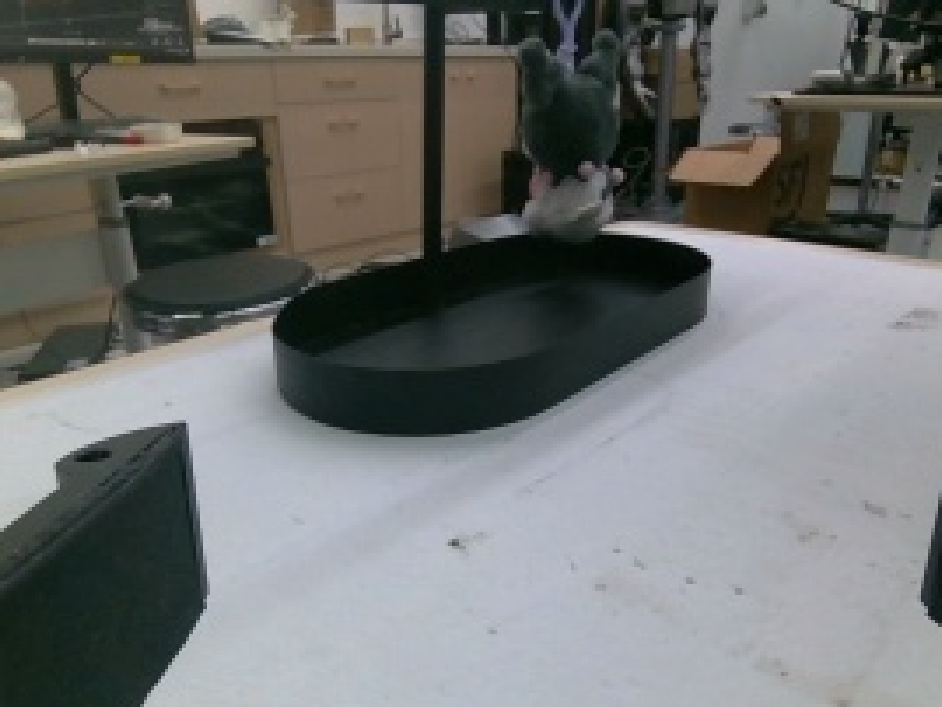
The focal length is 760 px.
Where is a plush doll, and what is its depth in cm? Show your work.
Position in the image: (572, 120)
Edges: (569, 68), (569, 239)
Apparent size = 239 − 68 = 171 px
Physical size ≈ 10.3 cm
Depth = focal length × physical size ÷ apparent size = 760 × 10.3 ÷ 171 = 45.8 cm
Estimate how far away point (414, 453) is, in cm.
31.0
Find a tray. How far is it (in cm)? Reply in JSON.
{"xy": [442, 344], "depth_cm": 41.8}
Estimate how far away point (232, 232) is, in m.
2.713
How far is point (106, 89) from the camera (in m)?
2.280
